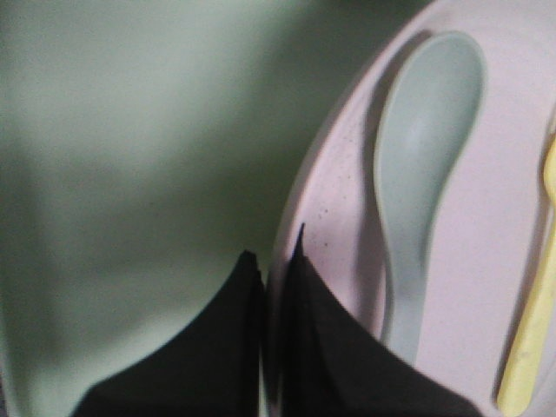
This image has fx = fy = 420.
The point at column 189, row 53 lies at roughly 16 cm from the camera.
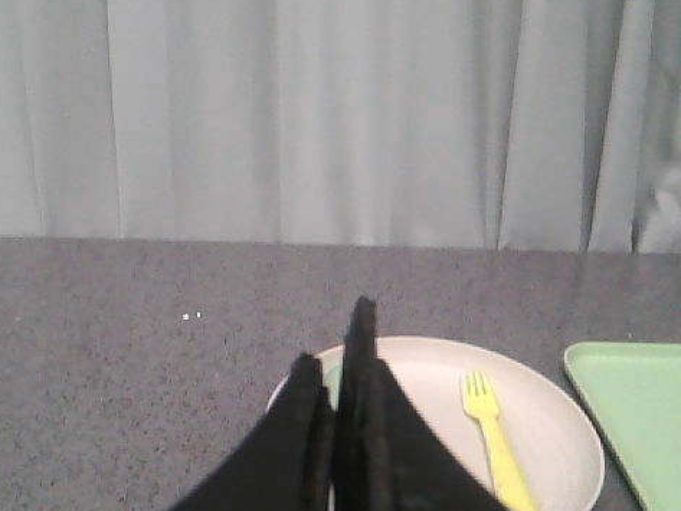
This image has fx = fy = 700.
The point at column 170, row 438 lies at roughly 51 cm from the camera.
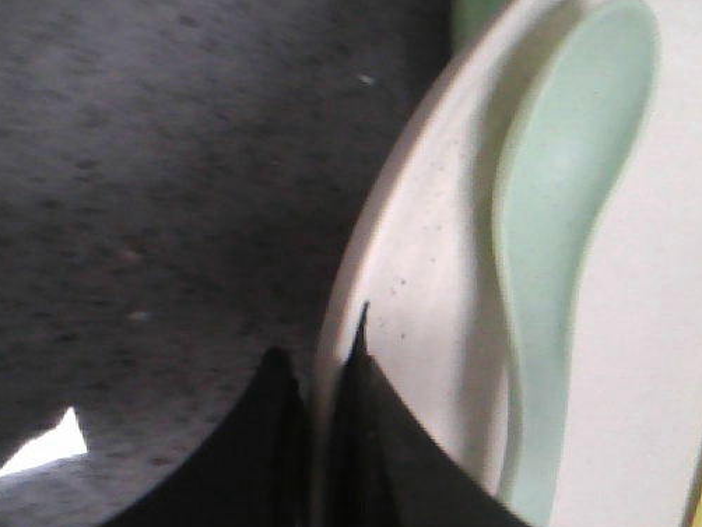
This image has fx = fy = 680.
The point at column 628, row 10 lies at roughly 15 cm from the camera.
